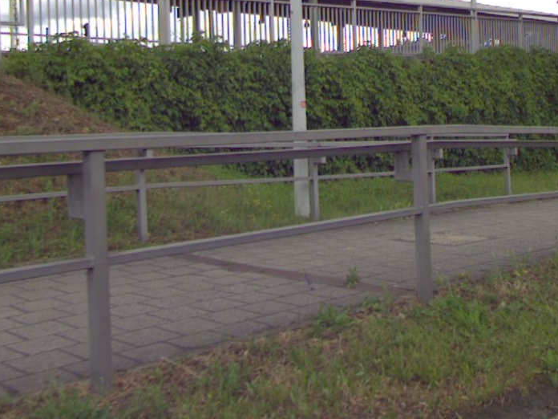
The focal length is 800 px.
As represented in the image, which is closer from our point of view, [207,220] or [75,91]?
[207,220]

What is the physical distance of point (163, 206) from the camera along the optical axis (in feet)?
27.7

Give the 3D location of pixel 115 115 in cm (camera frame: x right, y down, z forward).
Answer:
(-218, -120, 1051)

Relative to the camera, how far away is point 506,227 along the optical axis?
882 centimetres

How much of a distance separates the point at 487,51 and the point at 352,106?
5.80 m

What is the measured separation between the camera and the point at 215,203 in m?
9.00

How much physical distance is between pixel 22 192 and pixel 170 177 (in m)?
1.91

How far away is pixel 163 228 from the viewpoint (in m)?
7.81

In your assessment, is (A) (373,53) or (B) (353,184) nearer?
(B) (353,184)

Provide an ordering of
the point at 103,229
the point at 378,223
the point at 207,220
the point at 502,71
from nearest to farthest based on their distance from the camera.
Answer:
1. the point at 103,229
2. the point at 207,220
3. the point at 378,223
4. the point at 502,71

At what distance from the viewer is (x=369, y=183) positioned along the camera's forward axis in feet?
39.9

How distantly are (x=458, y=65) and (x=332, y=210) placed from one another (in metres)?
8.53

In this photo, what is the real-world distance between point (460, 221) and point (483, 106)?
888cm

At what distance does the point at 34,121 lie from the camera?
8.81 m

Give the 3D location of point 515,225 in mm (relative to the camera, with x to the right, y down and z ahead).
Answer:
(2610, 166, 8936)

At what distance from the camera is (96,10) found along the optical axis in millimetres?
11055

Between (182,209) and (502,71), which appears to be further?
(502,71)

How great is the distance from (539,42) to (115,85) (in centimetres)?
1399

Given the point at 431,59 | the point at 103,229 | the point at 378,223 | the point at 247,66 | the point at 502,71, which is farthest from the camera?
the point at 502,71

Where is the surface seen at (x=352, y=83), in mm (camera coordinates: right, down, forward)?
(1329, -2170, 14221)

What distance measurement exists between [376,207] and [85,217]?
3.90 metres

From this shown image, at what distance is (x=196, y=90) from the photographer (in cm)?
1154

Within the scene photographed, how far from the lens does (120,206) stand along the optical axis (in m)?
8.03
